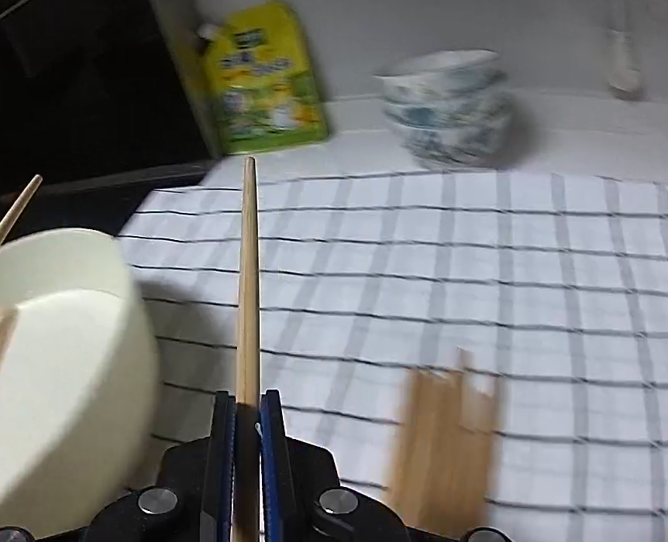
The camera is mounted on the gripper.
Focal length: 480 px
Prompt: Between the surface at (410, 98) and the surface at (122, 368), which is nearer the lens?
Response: The surface at (122, 368) is in front.

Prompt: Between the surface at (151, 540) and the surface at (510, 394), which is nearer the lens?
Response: The surface at (151, 540) is in front.

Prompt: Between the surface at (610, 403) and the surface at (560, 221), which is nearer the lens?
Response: The surface at (610, 403) is in front.

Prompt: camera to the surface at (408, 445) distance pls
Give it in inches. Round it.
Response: I'd say 9 inches.

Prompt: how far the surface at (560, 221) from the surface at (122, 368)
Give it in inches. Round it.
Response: It's about 13 inches.

